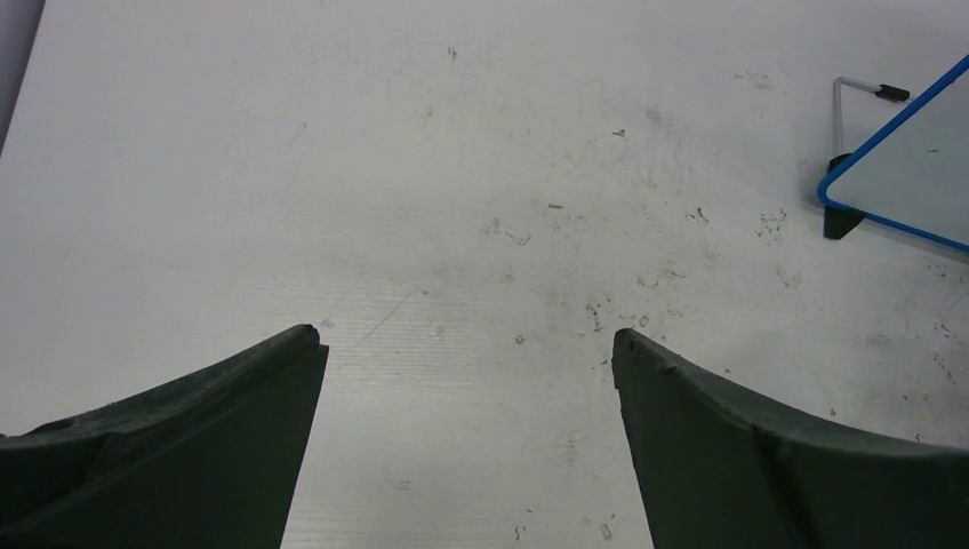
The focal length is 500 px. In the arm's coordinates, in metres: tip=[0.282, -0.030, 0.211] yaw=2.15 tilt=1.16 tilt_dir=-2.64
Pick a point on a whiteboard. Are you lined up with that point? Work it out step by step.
Whiteboard: at (899, 180)
Where the gripper would land, going straight down: (424, 380)
Gap right in the picture ≈ 0.362 m
Gap up in the picture ≈ 0.157 m
Picture right, in the arm's axes = (cos(yaw), sin(yaw)) = (cos(2.15), sin(2.15)) = (-0.547, 0.837)
Picture up, in the arm's axes = (-sin(yaw), cos(yaw)) = (-0.837, -0.547)
Move = gap right * picture right + gap up * picture up = 0.362 * (-0.547, 0.837) + 0.157 * (-0.837, -0.547) = (-0.329, 0.217) m
Target = tip + move = (0.282, -0.030) + (-0.329, 0.217) = (-0.047, 0.187) m
Length of the move = sqrt((-0.329)^2 + 0.217^2) = 0.394 m
Lined up (within 0.02 m)? 0.394 >= 0.02, so no
